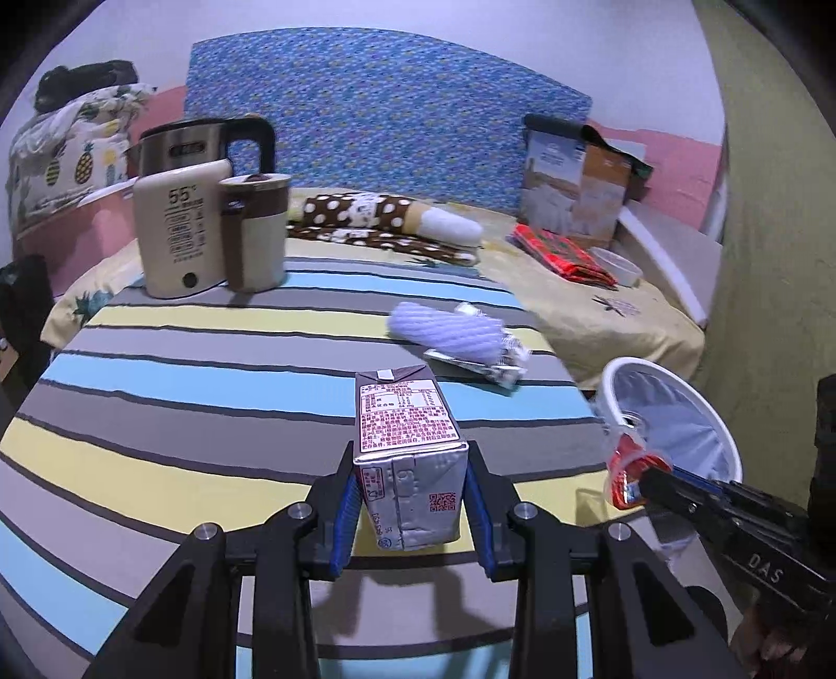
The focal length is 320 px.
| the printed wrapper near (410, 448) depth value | 0.10 m |
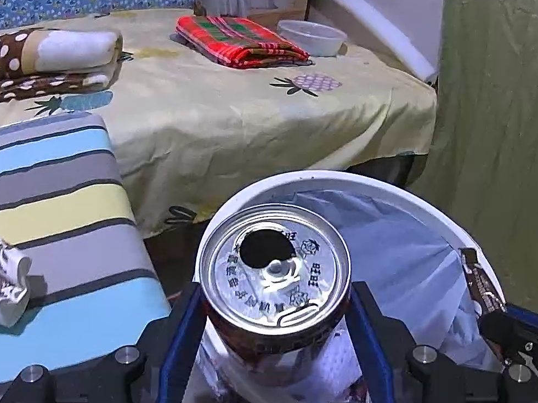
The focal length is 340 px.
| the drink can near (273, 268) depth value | 0.11 m |
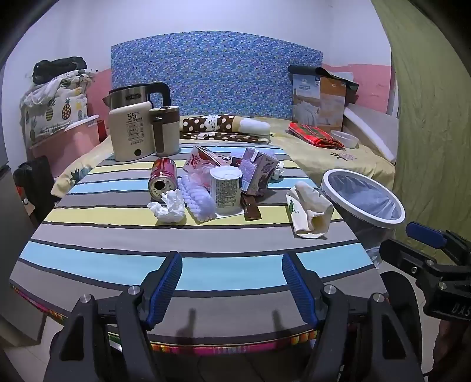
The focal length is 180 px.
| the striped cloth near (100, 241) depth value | 0.20 m |
